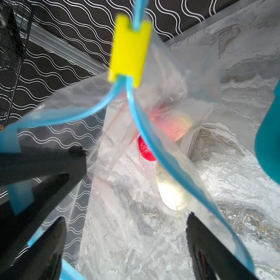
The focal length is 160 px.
**Question:** For this photo, is the surface at 209,124 or the surface at 3,117 closer to the camera? Use a full sentence.
**Answer:** Between the surface at 209,124 and the surface at 3,117, the one that comes first in depth is the surface at 209,124.

**Question:** What is the distance between the camera and the surface at 275,146? Use a full sentence.
**Answer:** Relative to the camera, the surface at 275,146 sits at a depth of 0.136 m.

**Question:** How far is the surface at 133,221 from where the picture was taken? Use a full sentence.
**Answer:** The estimated depth of the surface at 133,221 from the camera is 0.370 m.

**Question:** What is the distance between the camera and the surface at 202,142? Use a full sentence.
**Answer:** Looking through the camera, the surface at 202,142 is about 0.288 m away.

